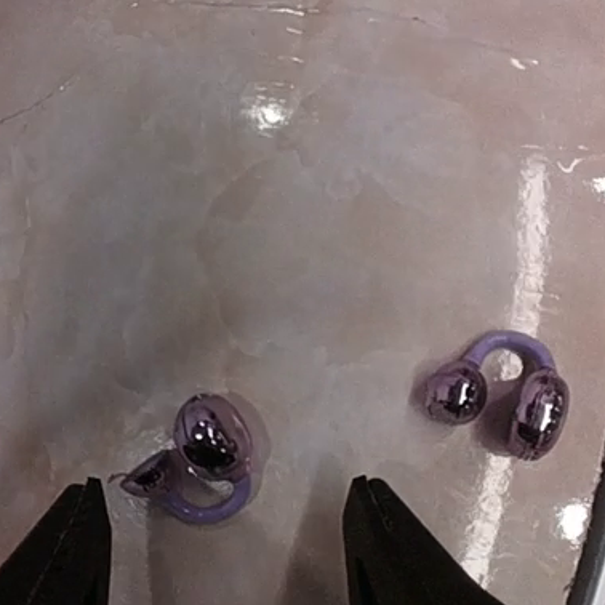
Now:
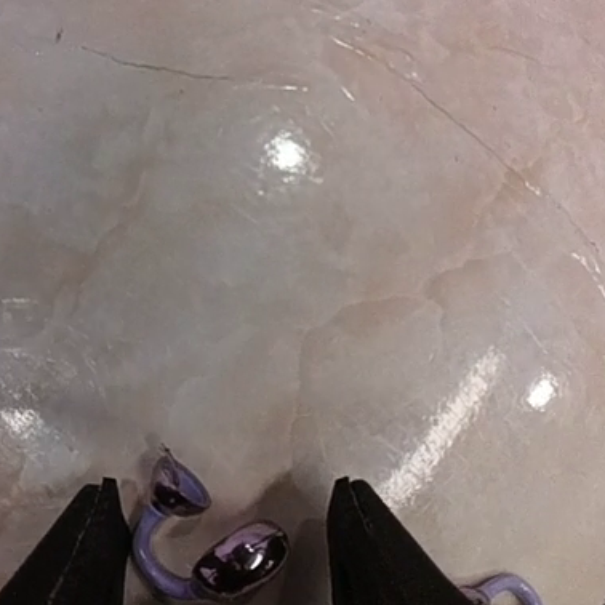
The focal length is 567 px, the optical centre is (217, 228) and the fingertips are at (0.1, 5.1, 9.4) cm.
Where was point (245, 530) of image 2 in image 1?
[191, 410]
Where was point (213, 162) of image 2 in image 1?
[69, 160]
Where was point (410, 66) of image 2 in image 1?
out of view
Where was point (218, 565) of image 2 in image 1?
[194, 451]
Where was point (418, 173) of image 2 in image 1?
[226, 64]
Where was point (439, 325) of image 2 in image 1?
[301, 166]
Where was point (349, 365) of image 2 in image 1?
[239, 240]
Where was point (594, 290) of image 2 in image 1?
[437, 53]
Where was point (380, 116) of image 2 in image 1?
[175, 43]
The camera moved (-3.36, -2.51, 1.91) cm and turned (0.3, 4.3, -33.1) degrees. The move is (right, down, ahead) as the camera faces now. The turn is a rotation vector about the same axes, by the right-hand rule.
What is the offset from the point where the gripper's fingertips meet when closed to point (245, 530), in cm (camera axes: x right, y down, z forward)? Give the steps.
Match in image 1: (191, 410)
Lens distortion: noticeable, but triangulation still works here
With the camera's turn undone = (191, 410) rotated by (-0.3, -4.3, 33.1) degrees = (53, 359)
Parallax in x = 53 − 245 = -192 px
Pixels from centre = 53 − 217 = -164 px
Depth = (focal length × move right − pixels from centre × move ahead) ÷ parallax = (567 × (-3.36) − (-164) × 1.91) ÷ (-192) = (-1905.12 − (-313.24)) ÷ (-192) = -1591.88 ÷ (-192) = 8.3 cm
Right of the camera ≈ 0.5 cm
Down from the camera ≈ 4.9 cm
Offset = (right, down, depth) − fingertips = (0.5, 4.9, 8.3) − (0.1, 5.1, 9.4) = (0.4, -0.2, -1.1) cm
If I closed now, would that point be between the fingertips? yes
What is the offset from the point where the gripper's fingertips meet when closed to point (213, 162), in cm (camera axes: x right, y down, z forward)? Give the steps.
Match in image 1: (69, 160)
Lens distortion: small
With the camera's turn undone = (69, 160) rotated by (-0.3, -4.3, 33.1) degrees = (87, 78)
Parallax in x = 87 − 213 = -126 px
Pixels from centre = 87 − 217 = -130 px
Depth = (focal length × move right − pixels from centre × move ahead) ÷ parallax = (567 × (-3.36) − (-130) × 1.91) ÷ (-126) = (-1905.12 − (-248.3)) ÷ (-126) = -1656.82 ÷ (-126) = 13.1 cm
Right of the camera = (x − centre x) × depth ÷ focal length = (213 − 217) × 13.1 ÷ 567 = -0.1 cm
Down from the camera = (y − centre y) × depth ÷ focal length = (162 − 228) × 13.1 ÷ 567 = -1.5 cm
Offset = (right, down, depth) − fingertips = (-0.1, -1.5, 13.1) − (0.1, 5.1, 9.4) = (-0.2, -6.6, 3.7) cm
If I closed now, would that point be between the fingertips? no
